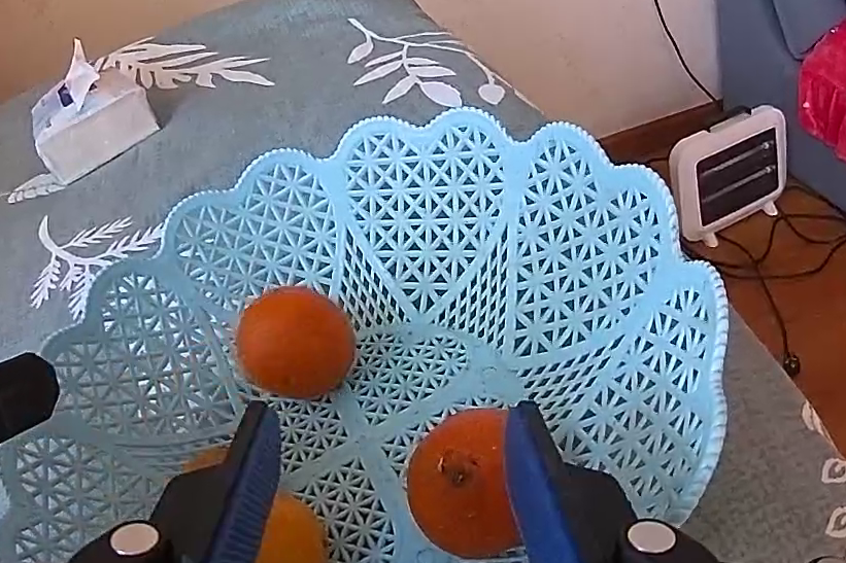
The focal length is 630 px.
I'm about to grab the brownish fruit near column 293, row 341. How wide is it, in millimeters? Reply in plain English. Edge to edge, the brownish fruit near column 293, row 341 spans 40 mm.
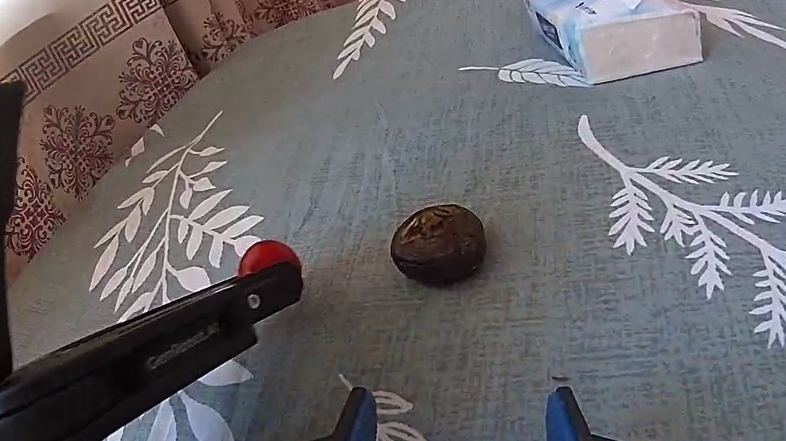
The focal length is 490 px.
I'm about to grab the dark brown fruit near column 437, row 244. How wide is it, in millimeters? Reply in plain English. Edge to edge, the dark brown fruit near column 437, row 244 spans 41 mm.
